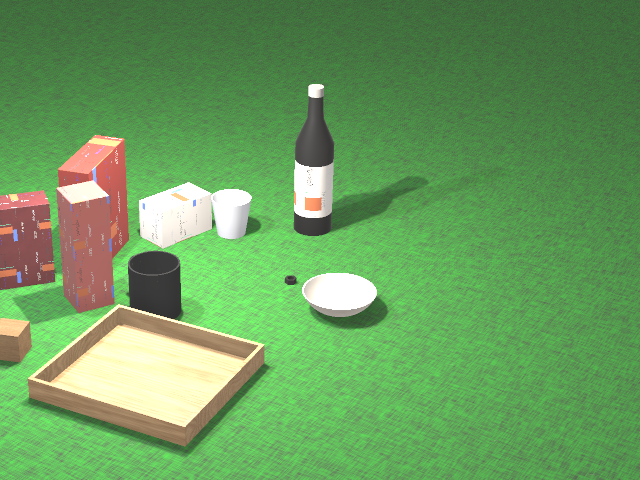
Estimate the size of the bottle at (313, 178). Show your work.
Actual span ≈ 30.6 cm
Edge pixels: (312, 235), (316, 84)
Span in pixels = √((316 − 312)² + (235 − 84)²) = 151 px
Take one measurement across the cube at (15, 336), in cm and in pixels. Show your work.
Actual span ≈ 6.8 cm
Edge pixels: (15, 361), (16, 320)
Span in pixels = √((16 − 15)² + (361 − 320)²) = 41 px
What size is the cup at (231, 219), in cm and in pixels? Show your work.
Actual span ≈ 10.2 cm
Edge pixels: (231, 189), (231, 238)
Span in pixels = 238 − 189 = 49 px
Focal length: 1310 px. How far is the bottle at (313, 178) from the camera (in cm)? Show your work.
Depth = focal length × actual span ÷ span in pixels = 1310 × 30.6 ÷ 151 = 265.5 cm
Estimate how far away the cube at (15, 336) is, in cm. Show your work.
Depth = focal length × actual span ÷ span in pixels = 1310 × 6.8 ÷ 41 = 217.3 cm
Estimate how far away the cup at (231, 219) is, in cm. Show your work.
Depth = focal length × actual span ÷ span in pixels = 1310 × 10.2 ÷ 49 = 272.7 cm
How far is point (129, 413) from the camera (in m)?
2.00
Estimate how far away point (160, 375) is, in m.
2.14
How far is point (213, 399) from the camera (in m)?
2.03
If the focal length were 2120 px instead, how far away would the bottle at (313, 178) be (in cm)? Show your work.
Depth = focal length × actual span ÷ span in pixels = 2120 × 30.6 ÷ 151 = 429.6 cm
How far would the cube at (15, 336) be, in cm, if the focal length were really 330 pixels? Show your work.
Depth = focal length × actual span ÷ span in pixels = 330 × 6.8 ÷ 41 = 54.7 cm
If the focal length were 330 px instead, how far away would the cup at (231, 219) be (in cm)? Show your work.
Depth = focal length × actual span ÷ span in pixels = 330 × 10.2 ÷ 49 = 68.7 cm
